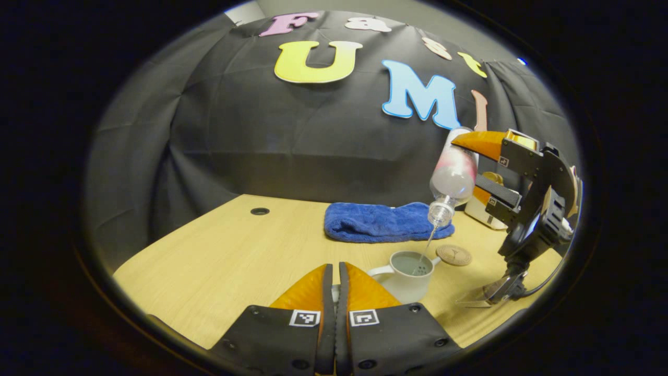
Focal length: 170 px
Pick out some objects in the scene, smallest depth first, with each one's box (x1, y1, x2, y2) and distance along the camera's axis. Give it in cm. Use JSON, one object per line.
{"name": "white mug", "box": [367, 251, 441, 304], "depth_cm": 15.9}
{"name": "round wooden coaster", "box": [436, 244, 472, 266], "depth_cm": 28.3}
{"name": "blue towel", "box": [325, 202, 455, 243], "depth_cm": 36.7}
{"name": "blue letter M", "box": [381, 60, 460, 129], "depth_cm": 49.6}

